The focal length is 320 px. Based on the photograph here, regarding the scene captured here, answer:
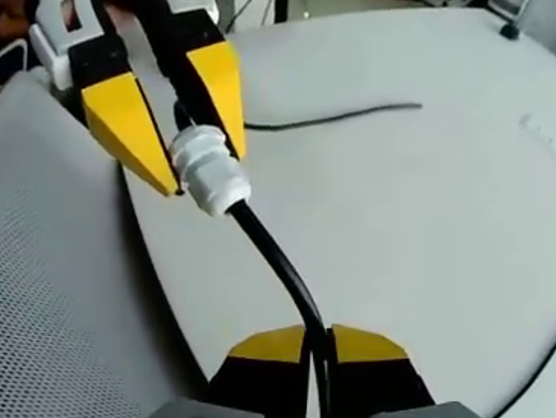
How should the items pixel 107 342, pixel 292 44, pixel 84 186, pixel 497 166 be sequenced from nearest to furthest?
1. pixel 107 342
2. pixel 84 186
3. pixel 497 166
4. pixel 292 44

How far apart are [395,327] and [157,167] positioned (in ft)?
0.75

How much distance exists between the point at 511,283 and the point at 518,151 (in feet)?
0.76

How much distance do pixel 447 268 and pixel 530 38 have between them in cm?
102.0

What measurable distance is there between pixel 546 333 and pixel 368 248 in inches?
8.56

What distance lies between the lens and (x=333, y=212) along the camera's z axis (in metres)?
0.31

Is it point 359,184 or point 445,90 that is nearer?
point 359,184

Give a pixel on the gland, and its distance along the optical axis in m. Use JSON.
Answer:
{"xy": [207, 172], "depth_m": 0.107}

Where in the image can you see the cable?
[272,257]

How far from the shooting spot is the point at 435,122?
40.2 centimetres

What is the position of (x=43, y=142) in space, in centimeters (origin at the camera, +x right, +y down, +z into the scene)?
(-22.4, -5.4, 24.0)

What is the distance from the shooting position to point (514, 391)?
0.20 meters

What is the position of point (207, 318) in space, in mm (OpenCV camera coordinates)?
(-59, 91, 252)

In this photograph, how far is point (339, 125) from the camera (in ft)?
1.27

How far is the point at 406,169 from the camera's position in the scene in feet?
1.14

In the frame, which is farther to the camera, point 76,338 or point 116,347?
point 116,347

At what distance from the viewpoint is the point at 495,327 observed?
9.33 inches

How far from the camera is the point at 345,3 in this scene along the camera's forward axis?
241.7 centimetres

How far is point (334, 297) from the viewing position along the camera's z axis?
264 mm
